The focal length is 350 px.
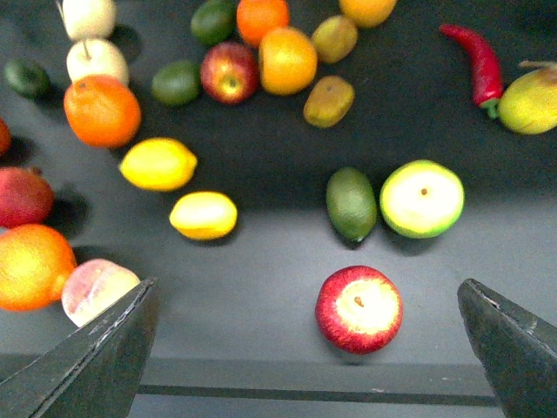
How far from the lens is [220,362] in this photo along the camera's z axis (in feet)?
1.22

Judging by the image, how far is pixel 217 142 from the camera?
484 millimetres

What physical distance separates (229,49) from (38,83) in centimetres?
32.2

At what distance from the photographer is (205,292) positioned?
0.40m

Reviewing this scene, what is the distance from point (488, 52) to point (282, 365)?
0.47 meters

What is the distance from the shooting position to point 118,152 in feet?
1.65

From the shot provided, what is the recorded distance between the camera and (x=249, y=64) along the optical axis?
0.46 metres

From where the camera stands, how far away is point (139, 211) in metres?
0.46

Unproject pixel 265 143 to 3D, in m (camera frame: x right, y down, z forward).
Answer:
(-0.018, -0.095, 0.471)

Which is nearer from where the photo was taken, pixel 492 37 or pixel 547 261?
pixel 547 261

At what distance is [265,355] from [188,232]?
0.535 ft

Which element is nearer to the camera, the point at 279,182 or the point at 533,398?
the point at 533,398

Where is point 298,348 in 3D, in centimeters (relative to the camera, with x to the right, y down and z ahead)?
(2.0, 14.2, 36.2)

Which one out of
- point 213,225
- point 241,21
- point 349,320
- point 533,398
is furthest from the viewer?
point 241,21

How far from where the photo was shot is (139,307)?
3.35 inches

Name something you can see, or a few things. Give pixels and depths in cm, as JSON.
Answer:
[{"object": "lemon", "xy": [157, 165], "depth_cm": 42.1}, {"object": "dark shelf deck", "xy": [261, 287], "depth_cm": 39.4}, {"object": "red apple", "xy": [359, 309], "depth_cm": 31.9}, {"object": "green-yellow apple", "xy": [421, 198], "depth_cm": 34.5}, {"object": "red chilli", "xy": [474, 57], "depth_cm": 46.0}, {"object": "green avocado", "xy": [350, 203], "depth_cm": 37.2}]

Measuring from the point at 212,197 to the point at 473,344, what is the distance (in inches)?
13.77

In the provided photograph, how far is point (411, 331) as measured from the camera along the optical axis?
1.147ft
